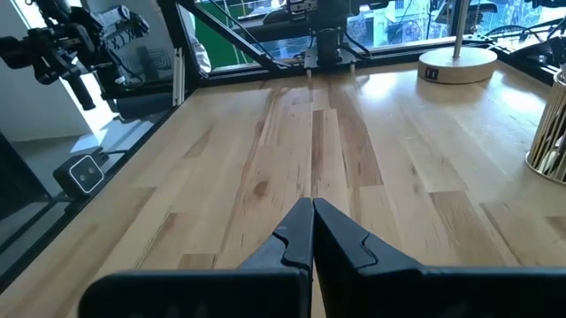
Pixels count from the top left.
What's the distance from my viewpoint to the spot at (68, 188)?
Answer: 38.1 cm
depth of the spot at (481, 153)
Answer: 36.0 cm
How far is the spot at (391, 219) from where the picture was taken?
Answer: 29.4 cm
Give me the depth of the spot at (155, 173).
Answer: 43.8 cm
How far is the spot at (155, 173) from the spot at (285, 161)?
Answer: 20.2 cm
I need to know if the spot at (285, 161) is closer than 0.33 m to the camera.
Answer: No
